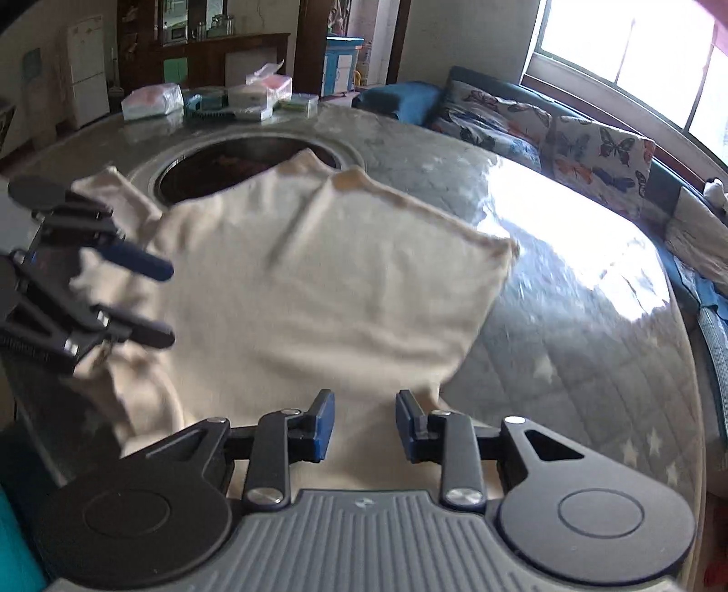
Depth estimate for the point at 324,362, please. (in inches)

8.4 inches

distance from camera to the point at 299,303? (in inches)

9.7 inches

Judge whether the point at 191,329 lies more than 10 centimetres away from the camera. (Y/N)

Y

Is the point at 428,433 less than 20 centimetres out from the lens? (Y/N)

Y

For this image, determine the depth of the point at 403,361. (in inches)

8.7 inches

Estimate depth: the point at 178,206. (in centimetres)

29.4 centimetres

